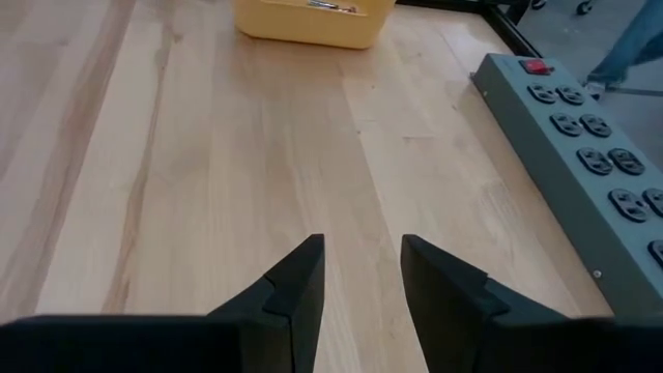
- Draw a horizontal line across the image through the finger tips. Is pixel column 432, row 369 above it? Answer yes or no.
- No
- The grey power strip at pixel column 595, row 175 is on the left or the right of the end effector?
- Right
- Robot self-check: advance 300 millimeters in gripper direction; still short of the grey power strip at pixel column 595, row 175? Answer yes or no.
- No
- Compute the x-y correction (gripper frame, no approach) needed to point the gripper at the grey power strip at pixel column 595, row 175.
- 229 millimeters right, 40 millimeters down
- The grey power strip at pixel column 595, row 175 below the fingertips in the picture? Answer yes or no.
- No
